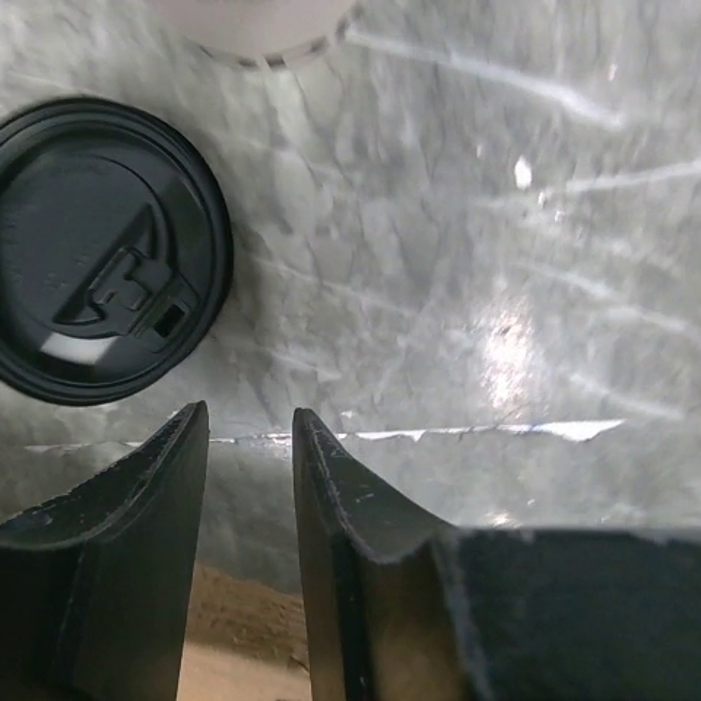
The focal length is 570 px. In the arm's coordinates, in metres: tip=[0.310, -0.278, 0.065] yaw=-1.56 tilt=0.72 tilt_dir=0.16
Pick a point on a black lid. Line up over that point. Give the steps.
Black lid: pixel (85, 234)
Where the gripper would land: (276, 379)
Gap right in the image ≈ -0.061 m
Gap up in the image ≈ 0.050 m
Image right, in the arm's axes = (cos(yaw), sin(yaw)) = (cos(-1.56), sin(-1.56)) = (0.011, -1.000)
Image up, in the arm's axes = (-sin(yaw), cos(yaw)) = (1.000, 0.011)
Move = gap right · image right + gap up · image up = -0.061 · (0.011, -1.000) + 0.050 · (1.000, 0.011) = (0.049, 0.062) m
New position = tip + move = (0.310, -0.278) + (0.049, 0.062) = (0.359, -0.216) m
Length of the move = √(0.049² + 0.062²) = 0.079 m
Lined up to begin with (within 0.02 m)? 0.079 ≥ 0.02, so no
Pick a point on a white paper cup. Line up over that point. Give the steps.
White paper cup: pixel (247, 32)
Where the gripper would land: (276, 379)
Gap right in the image ≈ -0.010 m
Gap up in the image ≈ 0.112 m
Image right, in the arm's axes = (cos(yaw), sin(yaw)) = (cos(-1.56), sin(-1.56)) = (0.011, -1.000)
Image up, in the arm's axes = (-sin(yaw), cos(yaw)) = (1.000, 0.011)
Move = gap right · image right + gap up · image up = -0.010 · (0.011, -1.000) + 0.112 · (1.000, 0.011) = (0.112, 0.011) m
New position = tip + move = (0.310, -0.278) + (0.112, 0.011) = (0.422, -0.267) m
Length of the move = √(0.112² + 0.011²) = 0.113 m
Lined up to begin with (within 0.02 m)? 0.113 ≥ 0.02, so no
